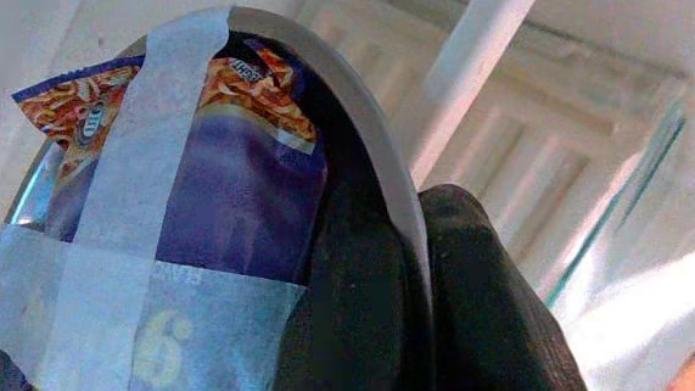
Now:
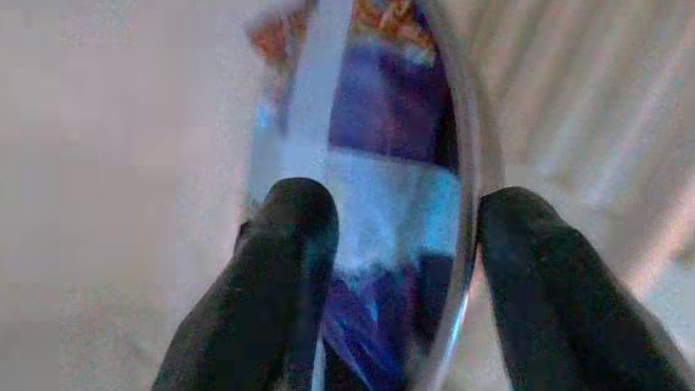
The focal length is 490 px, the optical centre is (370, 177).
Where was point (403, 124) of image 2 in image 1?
moved
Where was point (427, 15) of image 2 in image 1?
moved
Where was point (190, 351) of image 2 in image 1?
on the gripper
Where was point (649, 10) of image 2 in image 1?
[407, 75]
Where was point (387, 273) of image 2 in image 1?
moved
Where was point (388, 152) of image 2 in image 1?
moved
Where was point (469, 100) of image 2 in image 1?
moved
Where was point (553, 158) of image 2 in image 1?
hidden
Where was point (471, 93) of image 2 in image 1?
moved
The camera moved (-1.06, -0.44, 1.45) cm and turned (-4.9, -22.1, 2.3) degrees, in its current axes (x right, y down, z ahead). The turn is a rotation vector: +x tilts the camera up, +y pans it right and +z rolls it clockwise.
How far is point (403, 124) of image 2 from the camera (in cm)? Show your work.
In image 1: it moved, so can't triangulate
Depth by eye ≈ 12.4 cm
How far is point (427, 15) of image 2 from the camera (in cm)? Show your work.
In image 1: it moved, so can't triangulate
Depth by eye ≈ 12.4 cm
